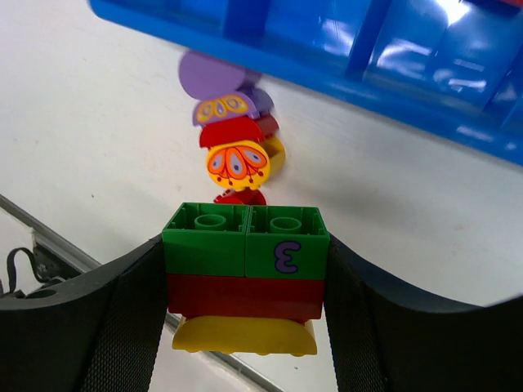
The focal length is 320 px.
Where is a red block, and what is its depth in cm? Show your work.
Location: (194, 294)
Edges: (168, 294), (322, 300)
Apparent span = √((322 - 168)² + (300 - 294)²) = 154 px
Actual span ≈ 6.2 cm
Depth = focal length × actual span / apparent span = 320 × 6.2 / 154 = 12.9 cm
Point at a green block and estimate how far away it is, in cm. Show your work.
Location: (204, 236)
Edges: (162, 236), (244, 241)
Apparent span = √((244 - 162)² + (241 - 236)²) = 82 px
Actual span ≈ 3.2 cm
Depth = focal length × actual span / apparent span = 320 × 3.2 / 82 = 12.5 cm
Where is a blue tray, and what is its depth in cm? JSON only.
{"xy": [435, 65], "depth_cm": 20.3}
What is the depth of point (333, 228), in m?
0.29
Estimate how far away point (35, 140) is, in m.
0.45
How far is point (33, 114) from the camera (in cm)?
42.3
